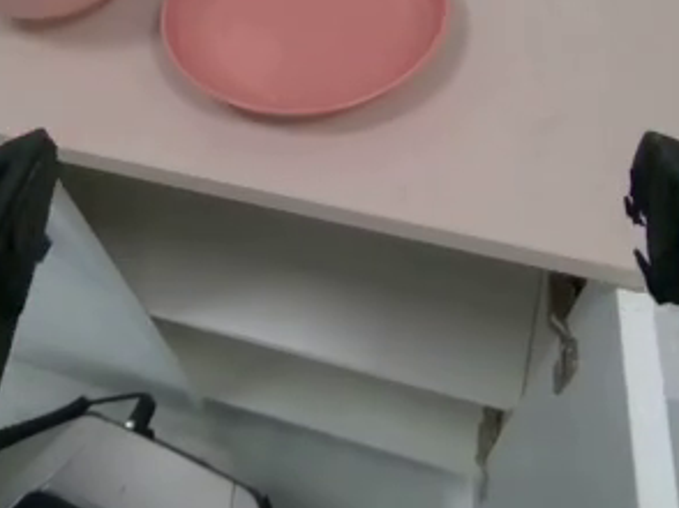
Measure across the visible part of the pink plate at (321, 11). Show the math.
Actual size ≈ 17.1 cm
Edge pixels: (160, 11), (449, 11)
Size in pixels = 449 − 160 = 289 px
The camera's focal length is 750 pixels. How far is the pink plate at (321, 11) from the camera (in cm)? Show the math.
Depth = focal length × actual size ÷ size in pixels = 750 × 17.1 ÷ 289 = 44.4 cm
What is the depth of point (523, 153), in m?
0.391
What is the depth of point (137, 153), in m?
0.418
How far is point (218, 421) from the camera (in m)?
1.102
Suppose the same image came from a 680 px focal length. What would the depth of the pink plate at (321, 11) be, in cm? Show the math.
Depth = focal length × actual size ÷ size in pixels = 680 × 17.1 ÷ 289 = 40.2 cm
